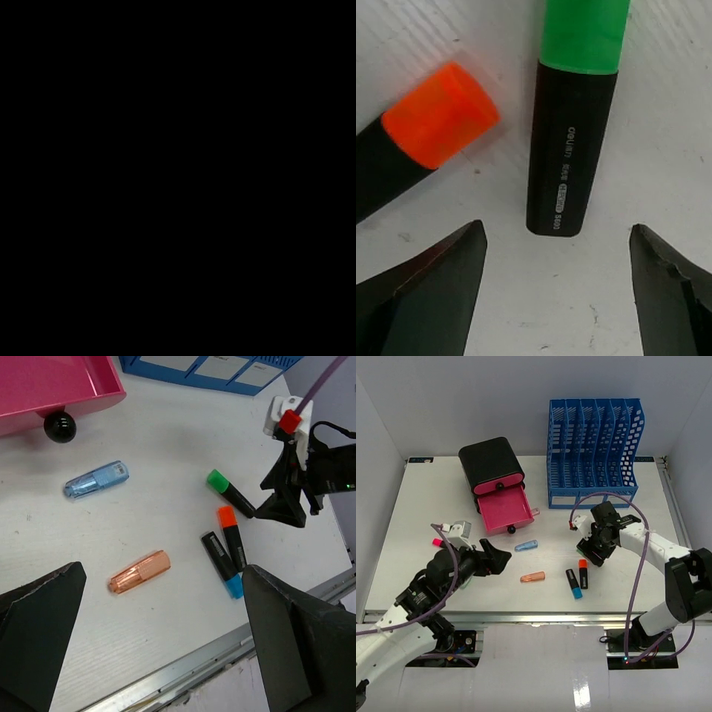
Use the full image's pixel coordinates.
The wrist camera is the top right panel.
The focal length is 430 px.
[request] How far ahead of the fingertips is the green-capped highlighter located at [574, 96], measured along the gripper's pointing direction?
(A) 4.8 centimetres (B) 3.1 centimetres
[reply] B
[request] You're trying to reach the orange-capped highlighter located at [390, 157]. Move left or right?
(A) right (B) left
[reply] B
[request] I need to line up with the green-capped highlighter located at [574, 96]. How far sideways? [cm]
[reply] 0.6 centimetres to the right
